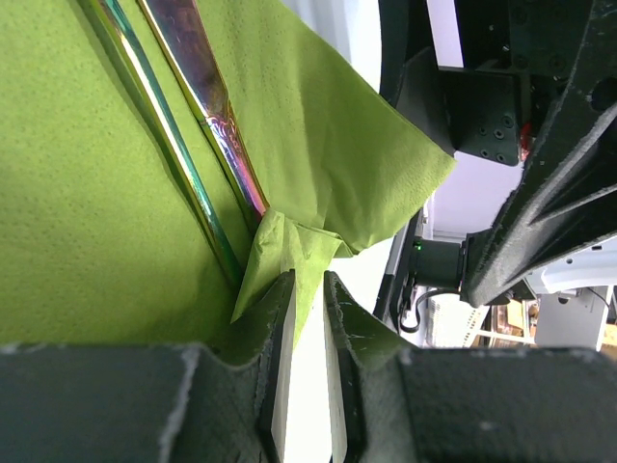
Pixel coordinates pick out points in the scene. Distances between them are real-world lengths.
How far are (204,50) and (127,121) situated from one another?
0.035 metres

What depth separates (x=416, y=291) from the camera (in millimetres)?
496

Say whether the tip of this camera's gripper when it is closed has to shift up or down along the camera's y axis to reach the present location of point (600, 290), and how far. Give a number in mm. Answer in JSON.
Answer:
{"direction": "down", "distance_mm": 122}

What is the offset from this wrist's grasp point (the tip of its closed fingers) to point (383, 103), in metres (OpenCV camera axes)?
(0.031, -0.070, 0.002)

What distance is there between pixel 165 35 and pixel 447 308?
0.877 meters

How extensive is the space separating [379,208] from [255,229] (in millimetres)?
66

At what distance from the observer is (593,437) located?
30 millimetres

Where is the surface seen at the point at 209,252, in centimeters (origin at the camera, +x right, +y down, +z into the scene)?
(-3.1, 0.5, 11.6)

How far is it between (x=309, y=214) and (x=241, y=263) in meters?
0.057

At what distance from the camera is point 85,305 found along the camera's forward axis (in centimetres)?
7.9

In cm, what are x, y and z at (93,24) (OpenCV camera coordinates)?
(-4.4, -4.2, 7.5)

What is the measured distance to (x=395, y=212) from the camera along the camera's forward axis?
17.6cm

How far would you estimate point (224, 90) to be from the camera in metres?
0.114

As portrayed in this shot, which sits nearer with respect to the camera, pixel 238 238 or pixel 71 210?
pixel 71 210

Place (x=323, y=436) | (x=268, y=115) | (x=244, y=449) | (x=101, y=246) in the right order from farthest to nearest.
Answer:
(x=323, y=436)
(x=268, y=115)
(x=101, y=246)
(x=244, y=449)

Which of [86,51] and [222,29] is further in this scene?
[222,29]

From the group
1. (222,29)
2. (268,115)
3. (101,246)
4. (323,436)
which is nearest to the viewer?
(101,246)

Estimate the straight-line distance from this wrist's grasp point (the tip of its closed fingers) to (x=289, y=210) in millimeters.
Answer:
33

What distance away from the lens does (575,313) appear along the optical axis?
3.278ft

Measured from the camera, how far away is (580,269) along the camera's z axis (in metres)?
0.383

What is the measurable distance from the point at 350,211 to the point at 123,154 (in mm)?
115

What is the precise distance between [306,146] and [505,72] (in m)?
0.091

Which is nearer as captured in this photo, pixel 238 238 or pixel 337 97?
pixel 238 238

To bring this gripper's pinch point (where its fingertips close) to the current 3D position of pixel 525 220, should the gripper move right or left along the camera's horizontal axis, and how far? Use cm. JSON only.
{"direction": "right", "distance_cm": 7.8}

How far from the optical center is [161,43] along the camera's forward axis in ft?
0.298

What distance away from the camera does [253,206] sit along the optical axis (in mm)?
135

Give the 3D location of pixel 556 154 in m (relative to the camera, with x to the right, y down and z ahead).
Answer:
(0.077, -0.025, 0.117)
